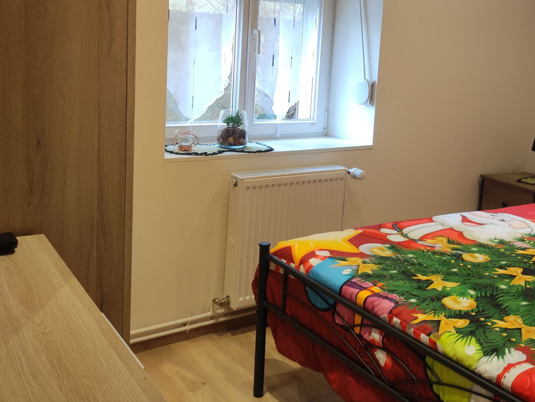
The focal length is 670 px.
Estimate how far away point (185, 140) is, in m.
2.975
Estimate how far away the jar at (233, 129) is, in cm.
316.2
